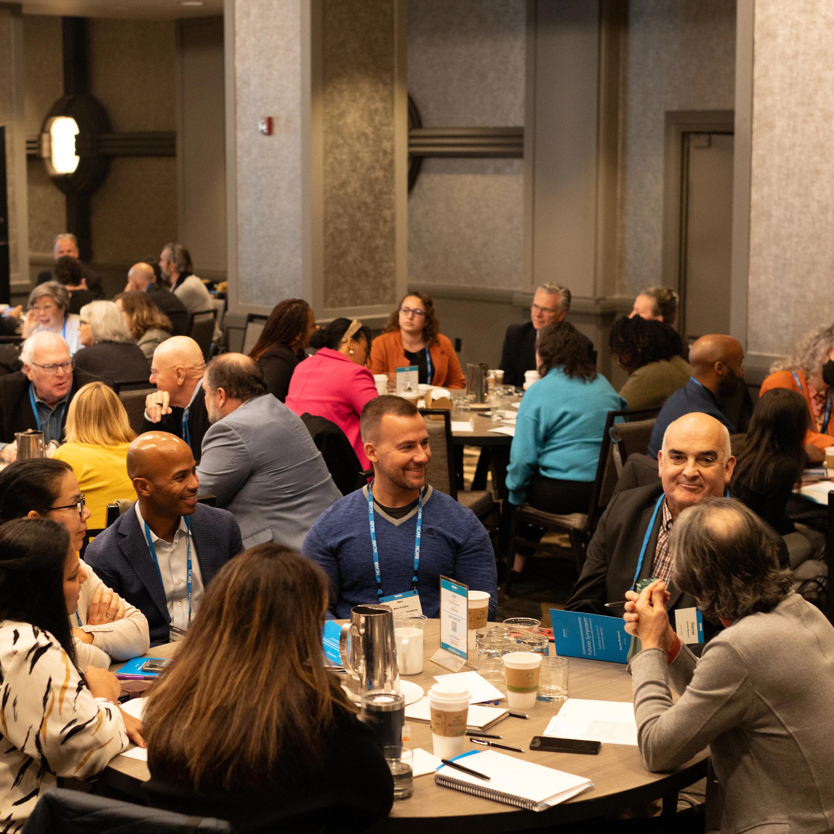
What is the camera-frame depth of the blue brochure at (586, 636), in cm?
298.4
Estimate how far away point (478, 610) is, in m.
3.014
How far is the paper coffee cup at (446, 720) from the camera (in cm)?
243.9
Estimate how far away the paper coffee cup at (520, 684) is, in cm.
267.2
